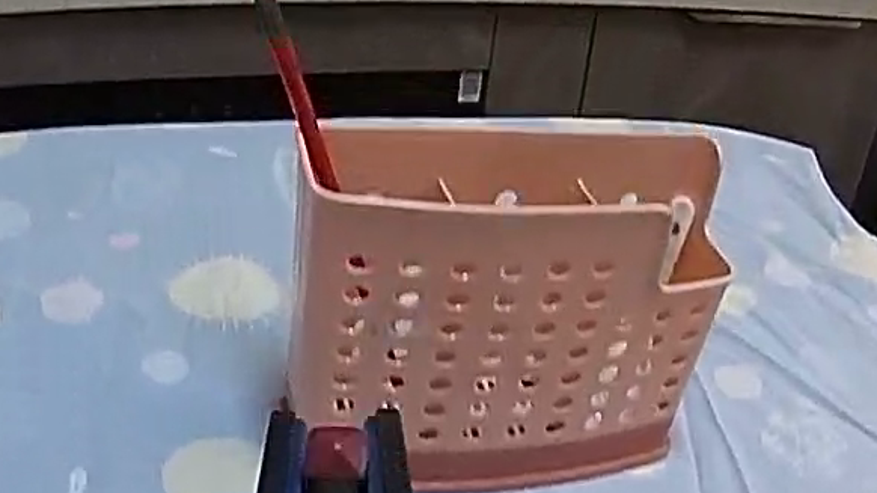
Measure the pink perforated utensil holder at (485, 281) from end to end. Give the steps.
Physical size ≈ 15.7 cm
Endpoints: (503, 487), (518, 130)
Size in the image = √((518 − 503)² + (487 − 130)²) = 357 px
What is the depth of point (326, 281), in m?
0.339
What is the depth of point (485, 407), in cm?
37.5
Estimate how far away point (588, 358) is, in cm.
36.9
